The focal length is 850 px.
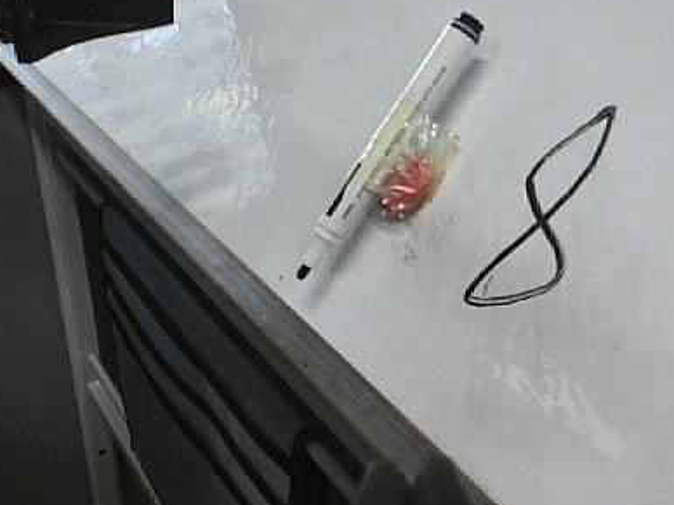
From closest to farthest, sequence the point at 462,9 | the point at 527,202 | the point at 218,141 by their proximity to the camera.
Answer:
the point at 527,202 → the point at 462,9 → the point at 218,141

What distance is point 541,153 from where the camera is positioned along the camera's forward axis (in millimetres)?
345

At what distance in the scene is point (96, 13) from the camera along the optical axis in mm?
407

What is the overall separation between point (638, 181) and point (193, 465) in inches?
20.81

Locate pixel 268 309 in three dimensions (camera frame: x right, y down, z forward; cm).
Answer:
(-3.4, 2.8, 42.4)

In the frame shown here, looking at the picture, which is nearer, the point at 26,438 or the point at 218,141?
the point at 218,141

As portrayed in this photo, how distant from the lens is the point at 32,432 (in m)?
1.219

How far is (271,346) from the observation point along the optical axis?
16.16 inches

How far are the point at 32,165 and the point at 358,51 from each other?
690 millimetres

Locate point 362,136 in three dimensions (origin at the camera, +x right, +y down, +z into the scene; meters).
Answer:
(0.013, -0.059, 0.434)

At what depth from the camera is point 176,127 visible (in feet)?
1.907

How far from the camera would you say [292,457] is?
1.658 feet

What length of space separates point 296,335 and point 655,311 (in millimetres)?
177

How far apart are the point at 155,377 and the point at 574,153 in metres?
0.507

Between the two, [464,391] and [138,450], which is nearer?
[464,391]

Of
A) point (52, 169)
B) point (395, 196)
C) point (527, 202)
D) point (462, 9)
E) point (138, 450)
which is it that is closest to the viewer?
point (527, 202)

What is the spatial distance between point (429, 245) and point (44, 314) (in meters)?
0.890

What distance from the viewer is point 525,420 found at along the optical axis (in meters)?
0.296

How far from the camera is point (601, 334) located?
28.9 centimetres

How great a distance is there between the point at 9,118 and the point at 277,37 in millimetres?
581

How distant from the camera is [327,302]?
0.397 meters

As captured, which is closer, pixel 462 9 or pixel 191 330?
pixel 462 9

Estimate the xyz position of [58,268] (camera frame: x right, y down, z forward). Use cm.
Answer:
(-34.6, 2.1, 110.4)
